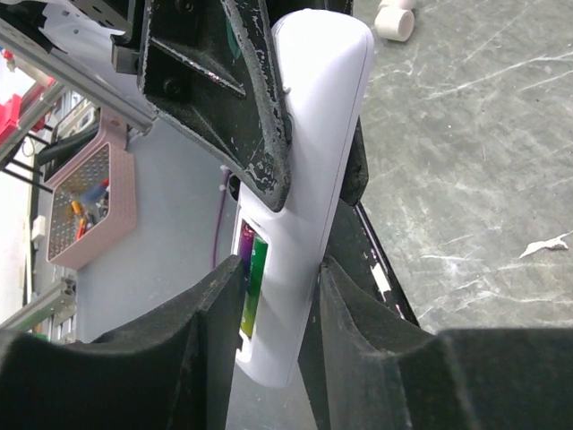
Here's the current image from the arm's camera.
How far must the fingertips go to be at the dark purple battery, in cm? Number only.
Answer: 1.7
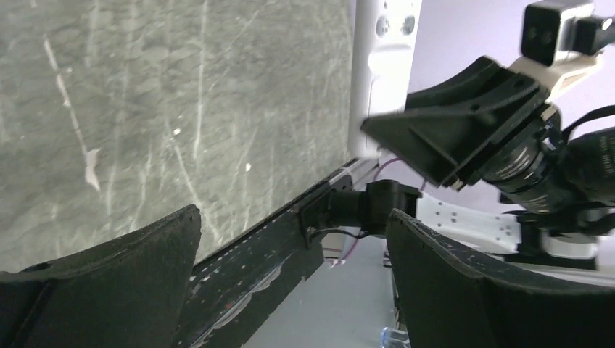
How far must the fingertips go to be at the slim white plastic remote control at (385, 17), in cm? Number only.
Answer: 14.2
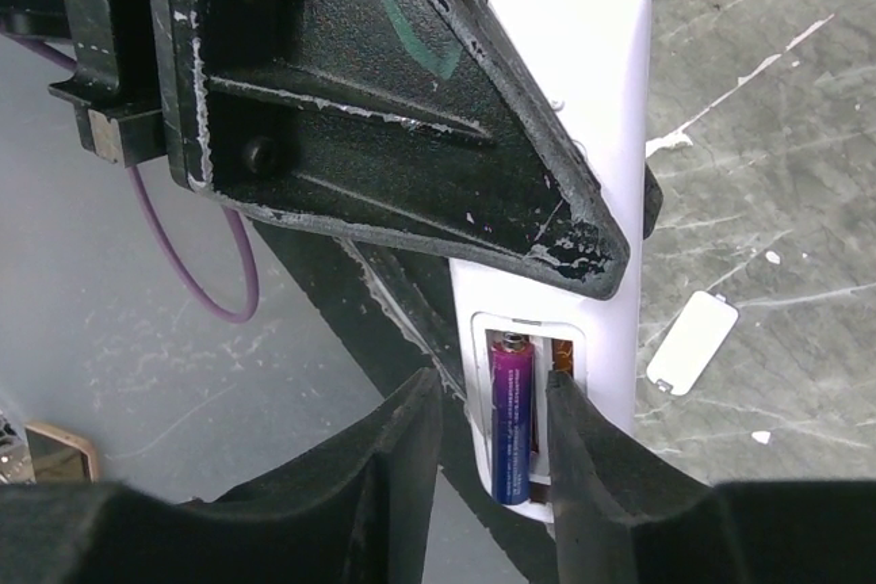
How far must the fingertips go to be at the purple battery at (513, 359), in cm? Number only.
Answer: 1.3
